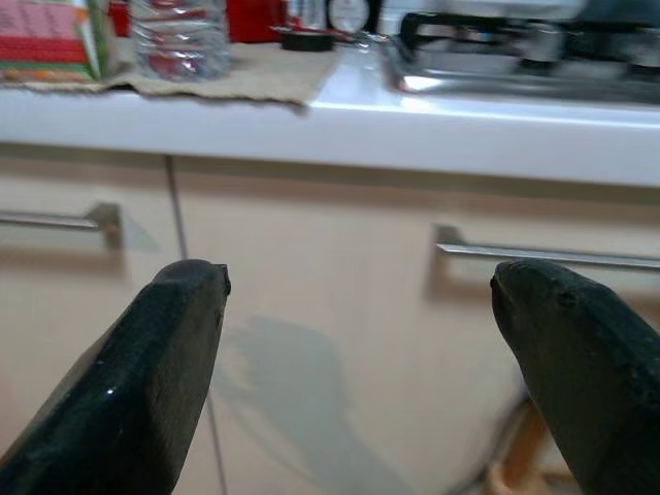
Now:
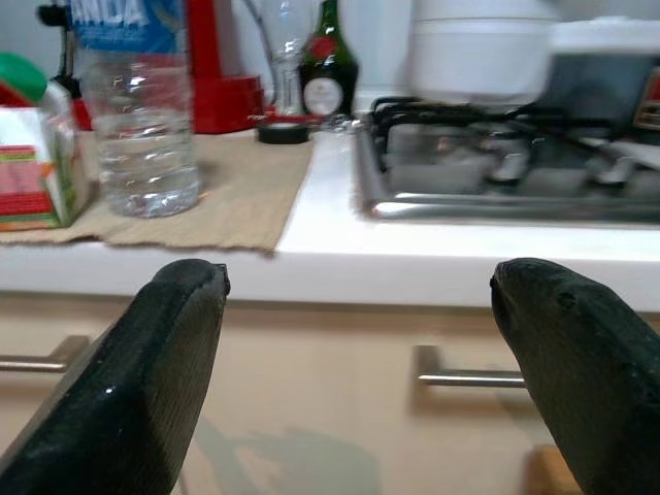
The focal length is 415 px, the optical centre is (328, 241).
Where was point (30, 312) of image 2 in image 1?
[66, 172]
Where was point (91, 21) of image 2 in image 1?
out of view
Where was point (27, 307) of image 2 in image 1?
[64, 166]
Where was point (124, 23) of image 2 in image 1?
out of view
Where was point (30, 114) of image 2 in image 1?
out of view
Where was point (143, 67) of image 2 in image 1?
out of view
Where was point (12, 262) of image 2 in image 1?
[51, 111]
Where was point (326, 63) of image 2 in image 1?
out of view
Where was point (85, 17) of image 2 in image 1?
out of view
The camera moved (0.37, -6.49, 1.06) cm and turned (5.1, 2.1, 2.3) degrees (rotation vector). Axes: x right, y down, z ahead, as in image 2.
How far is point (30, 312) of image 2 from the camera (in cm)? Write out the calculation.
Same point in image 1: (66, 172)
Lens distortion: small
Without the rotation = (66, 172) rotated by (-5.1, -2.1, -2.3) degrees = (45, 219)
Parallax in y = 219 - 312 = -93 px
Pixels from centre = 219 - 241 = -22 px
Depth = (focal length * move down - pixels from centre * move ahead) / parallax = (415 * (-6.49) - (-22) * 1.06) / (-93) = (-2693.35 - (-23.32)) / (-93) = -2670.03 / (-93) = 28.7 cm
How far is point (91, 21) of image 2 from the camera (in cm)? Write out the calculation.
Same point in image 1: out of view, so can't triangulate
Depth: about 22.3 cm
